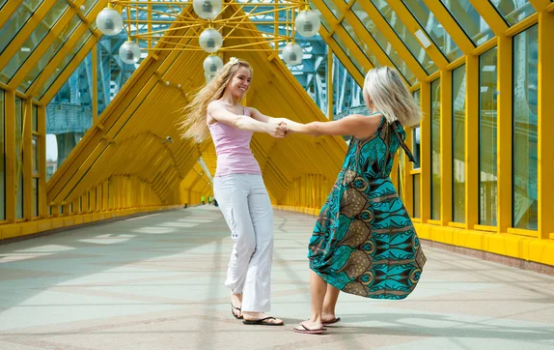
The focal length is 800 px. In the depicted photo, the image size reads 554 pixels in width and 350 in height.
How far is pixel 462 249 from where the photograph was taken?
11.6 metres

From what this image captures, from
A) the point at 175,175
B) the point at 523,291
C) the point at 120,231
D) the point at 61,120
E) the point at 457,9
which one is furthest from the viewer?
the point at 175,175

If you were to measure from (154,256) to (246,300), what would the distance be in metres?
5.90

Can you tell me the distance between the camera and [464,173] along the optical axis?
41.1 feet

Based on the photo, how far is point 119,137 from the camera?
69.8ft

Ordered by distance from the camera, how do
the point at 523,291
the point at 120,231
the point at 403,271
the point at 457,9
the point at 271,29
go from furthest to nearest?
the point at 271,29, the point at 120,231, the point at 457,9, the point at 523,291, the point at 403,271

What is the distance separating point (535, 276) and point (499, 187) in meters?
2.13

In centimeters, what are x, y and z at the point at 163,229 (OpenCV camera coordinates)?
(-284, 136, 2009)

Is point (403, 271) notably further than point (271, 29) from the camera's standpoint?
No

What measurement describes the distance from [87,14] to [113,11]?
6301mm

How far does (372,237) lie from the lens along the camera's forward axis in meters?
4.83

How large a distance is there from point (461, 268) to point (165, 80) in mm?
14122

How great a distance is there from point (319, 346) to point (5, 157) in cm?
1224

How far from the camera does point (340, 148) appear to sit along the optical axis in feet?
66.1

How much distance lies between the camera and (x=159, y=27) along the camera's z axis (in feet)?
111

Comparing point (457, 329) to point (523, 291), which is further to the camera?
point (523, 291)

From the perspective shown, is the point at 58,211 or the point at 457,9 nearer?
the point at 457,9

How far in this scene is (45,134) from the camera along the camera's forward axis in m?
18.3

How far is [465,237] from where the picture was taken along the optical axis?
11346 mm

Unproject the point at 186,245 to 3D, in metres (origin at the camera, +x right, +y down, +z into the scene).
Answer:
(-1.53, 1.18, 13.60)

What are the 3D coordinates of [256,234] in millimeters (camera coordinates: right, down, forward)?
(-138, 395, 5354)

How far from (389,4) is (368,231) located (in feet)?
28.1

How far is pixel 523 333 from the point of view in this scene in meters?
4.87
